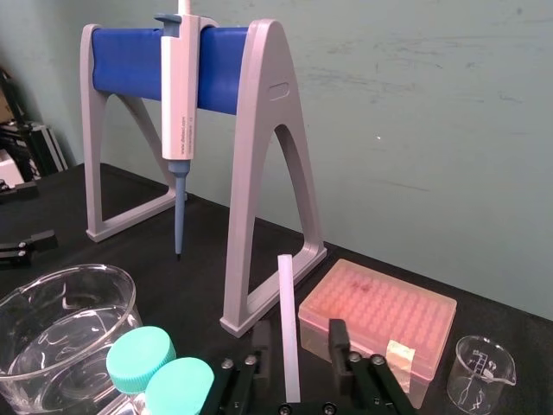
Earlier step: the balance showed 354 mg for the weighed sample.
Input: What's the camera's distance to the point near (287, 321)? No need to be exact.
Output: about 6 in
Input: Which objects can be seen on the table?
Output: Stand, pipette, glass dish, capped containers, pale strip, tip box, small beaker, gripper
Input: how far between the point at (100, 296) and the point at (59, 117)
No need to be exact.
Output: about 57 in
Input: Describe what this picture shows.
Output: A robot gripper's view of a black lab table where a pipette hangs on a stand among glassware, capped containers and a pink box.
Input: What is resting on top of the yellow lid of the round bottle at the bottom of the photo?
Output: The round lids at the bottom are turquoise, not yellow, and nothing is resting on them.
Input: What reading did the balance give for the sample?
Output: 354 mg
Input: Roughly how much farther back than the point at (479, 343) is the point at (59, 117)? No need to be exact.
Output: about 44 in
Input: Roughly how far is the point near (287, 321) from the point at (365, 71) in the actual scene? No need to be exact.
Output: about 22 in
